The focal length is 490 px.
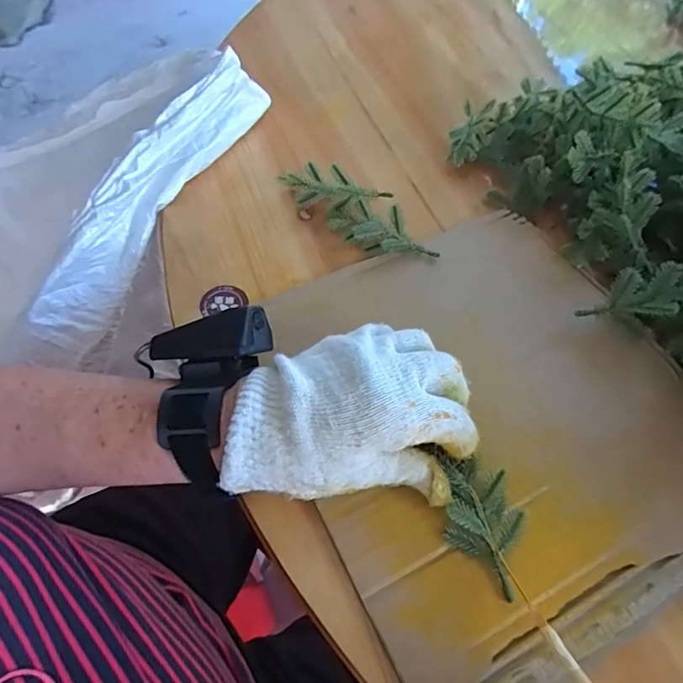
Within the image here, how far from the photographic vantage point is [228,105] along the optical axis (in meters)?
0.422

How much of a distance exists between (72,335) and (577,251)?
0.400 metres

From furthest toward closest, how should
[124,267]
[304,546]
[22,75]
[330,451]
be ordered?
1. [22,75]
2. [124,267]
3. [304,546]
4. [330,451]

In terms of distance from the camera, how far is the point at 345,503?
28.2 centimetres

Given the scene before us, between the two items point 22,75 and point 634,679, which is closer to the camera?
point 634,679

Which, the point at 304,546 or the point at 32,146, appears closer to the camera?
the point at 304,546

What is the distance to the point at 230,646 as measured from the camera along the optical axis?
0.356 metres

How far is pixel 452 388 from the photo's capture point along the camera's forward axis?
0.894ft

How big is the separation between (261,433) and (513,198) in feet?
0.994

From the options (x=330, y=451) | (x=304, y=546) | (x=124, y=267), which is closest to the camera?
(x=330, y=451)

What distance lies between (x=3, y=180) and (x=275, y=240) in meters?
0.355

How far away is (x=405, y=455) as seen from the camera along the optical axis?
270 millimetres

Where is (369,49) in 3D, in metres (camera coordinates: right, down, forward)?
(0.030, -0.314, 0.527)

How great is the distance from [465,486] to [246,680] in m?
0.214

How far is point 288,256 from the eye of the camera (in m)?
0.393

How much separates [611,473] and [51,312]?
41.1cm

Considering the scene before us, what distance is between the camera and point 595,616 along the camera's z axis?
257 mm

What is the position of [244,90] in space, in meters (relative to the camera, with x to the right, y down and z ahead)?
(-0.087, -0.224, 0.439)

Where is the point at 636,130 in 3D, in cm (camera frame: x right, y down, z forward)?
(22.4, -16.0, 37.4)

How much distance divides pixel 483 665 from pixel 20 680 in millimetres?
207

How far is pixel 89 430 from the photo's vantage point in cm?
26.7

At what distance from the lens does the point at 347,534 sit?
27.4 centimetres

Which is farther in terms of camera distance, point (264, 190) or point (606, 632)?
point (264, 190)
